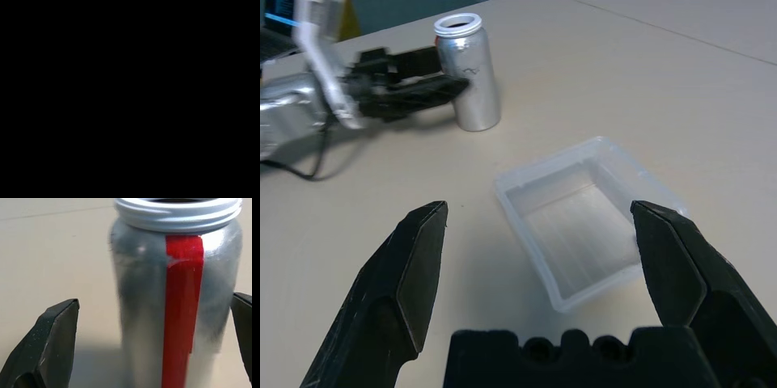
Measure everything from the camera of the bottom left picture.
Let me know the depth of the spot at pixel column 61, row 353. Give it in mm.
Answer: about 101mm
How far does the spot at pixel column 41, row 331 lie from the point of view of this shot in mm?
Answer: about 95mm
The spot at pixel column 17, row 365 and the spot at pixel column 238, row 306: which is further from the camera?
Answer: the spot at pixel column 238, row 306
